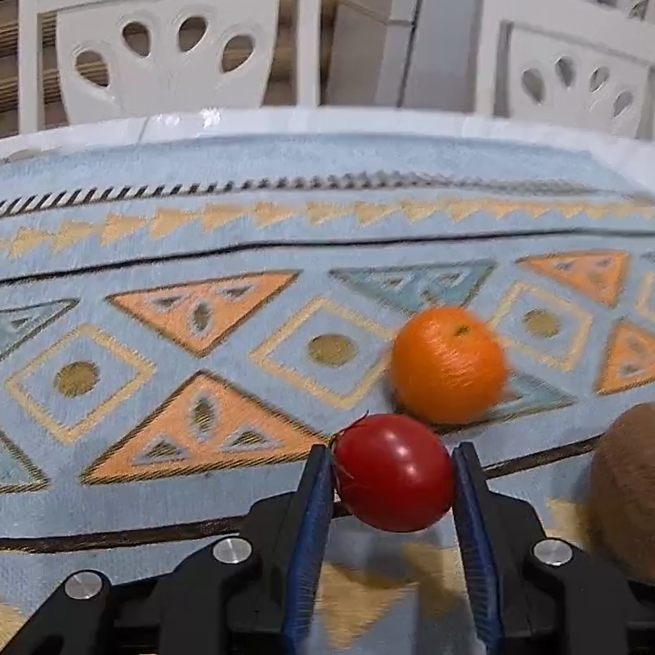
Question: Which is the narrower of the two in the real world, the red tomato @ (391, 466) or the large orange @ (445, 360)?
A: the large orange B: the red tomato
Answer: B

Question: compared to the large orange @ (445, 360), is the red tomato @ (391, 466) farther from or closer to the camera?
A: closer B: farther
Answer: A

Question: To bring the large orange @ (445, 360) over to the red tomato @ (391, 466), does the robot need to move it down or up in the image?
A: up B: down
Answer: B

Question: Toward which side of the image, left or right, must the large orange @ (445, 360) move to be horizontally centred?
A: right B: left
Answer: B

